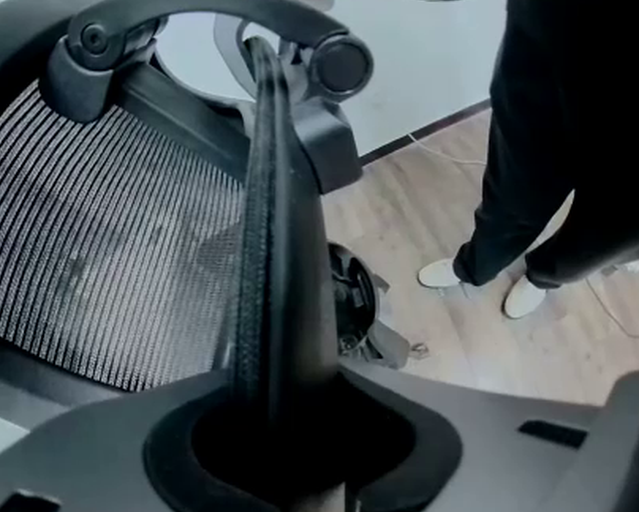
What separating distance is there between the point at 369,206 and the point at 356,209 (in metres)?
0.072

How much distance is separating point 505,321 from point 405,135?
3.733 ft

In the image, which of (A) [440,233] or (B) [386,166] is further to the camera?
(B) [386,166]

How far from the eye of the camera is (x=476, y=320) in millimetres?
885

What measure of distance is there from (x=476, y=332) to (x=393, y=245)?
541mm

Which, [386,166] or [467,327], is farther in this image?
[386,166]

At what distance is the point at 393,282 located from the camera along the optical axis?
1.089 meters

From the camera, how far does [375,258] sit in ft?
3.832

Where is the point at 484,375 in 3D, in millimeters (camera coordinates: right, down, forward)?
(651, 465, 790)

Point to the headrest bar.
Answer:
[198,8]

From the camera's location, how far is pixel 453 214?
1.099 m

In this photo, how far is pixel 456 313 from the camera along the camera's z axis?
928 mm

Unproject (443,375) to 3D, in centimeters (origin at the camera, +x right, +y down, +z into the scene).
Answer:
(49.8, 47.4, 84.9)

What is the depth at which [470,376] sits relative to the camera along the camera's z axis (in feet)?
2.651

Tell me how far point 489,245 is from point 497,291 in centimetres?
41.3

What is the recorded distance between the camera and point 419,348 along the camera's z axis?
0.906 metres

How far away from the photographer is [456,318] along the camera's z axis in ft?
3.020
